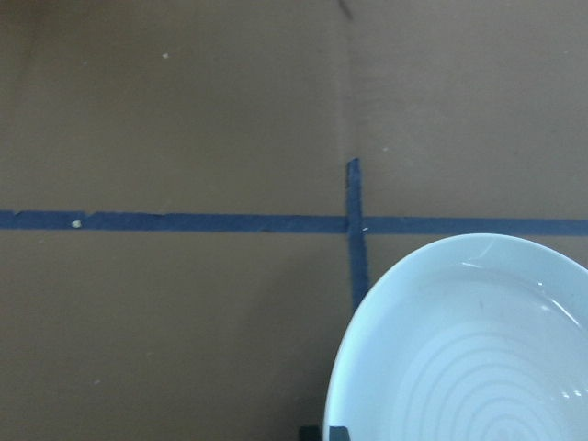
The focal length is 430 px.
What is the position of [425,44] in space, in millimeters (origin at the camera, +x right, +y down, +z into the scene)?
(90, -122, 293)

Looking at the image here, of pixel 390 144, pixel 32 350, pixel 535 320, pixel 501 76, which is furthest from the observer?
pixel 501 76

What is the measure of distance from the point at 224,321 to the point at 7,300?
0.328ft

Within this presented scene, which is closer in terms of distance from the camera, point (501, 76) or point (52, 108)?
point (52, 108)

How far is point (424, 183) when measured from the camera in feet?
0.823

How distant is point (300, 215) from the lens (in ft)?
0.767

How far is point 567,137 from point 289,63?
0.188 metres

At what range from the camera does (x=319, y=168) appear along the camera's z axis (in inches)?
9.60

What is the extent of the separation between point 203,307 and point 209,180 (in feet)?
0.223

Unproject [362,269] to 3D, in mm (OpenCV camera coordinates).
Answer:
(37, 25, 231)

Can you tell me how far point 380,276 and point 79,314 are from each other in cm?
15.3

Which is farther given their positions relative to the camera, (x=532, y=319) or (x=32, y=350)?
(x=532, y=319)

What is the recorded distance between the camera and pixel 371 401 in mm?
190

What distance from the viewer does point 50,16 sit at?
0.862 ft

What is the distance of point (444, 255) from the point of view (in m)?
0.206

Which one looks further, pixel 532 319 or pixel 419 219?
pixel 419 219

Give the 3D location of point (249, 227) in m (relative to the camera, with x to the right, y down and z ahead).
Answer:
(-0.024, 0.002, 0.229)

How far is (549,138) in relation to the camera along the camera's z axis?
0.913ft

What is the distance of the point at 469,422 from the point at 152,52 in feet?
0.874

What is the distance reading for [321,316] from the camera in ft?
0.718

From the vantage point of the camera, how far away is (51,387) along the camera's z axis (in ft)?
0.622

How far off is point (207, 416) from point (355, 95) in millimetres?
199

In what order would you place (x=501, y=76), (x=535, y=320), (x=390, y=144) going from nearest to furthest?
(x=535, y=320), (x=390, y=144), (x=501, y=76)
